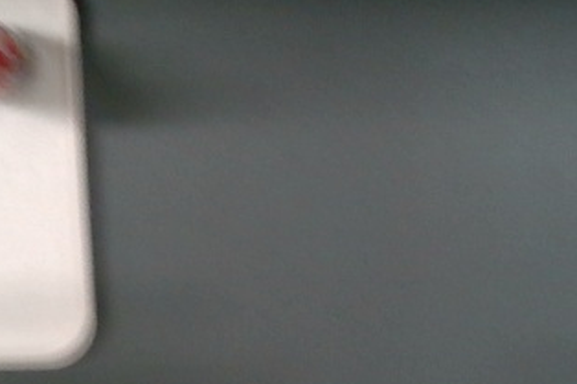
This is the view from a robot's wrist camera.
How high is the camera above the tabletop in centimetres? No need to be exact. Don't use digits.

forty-eight centimetres

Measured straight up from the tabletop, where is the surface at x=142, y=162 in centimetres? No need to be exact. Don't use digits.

zero centimetres

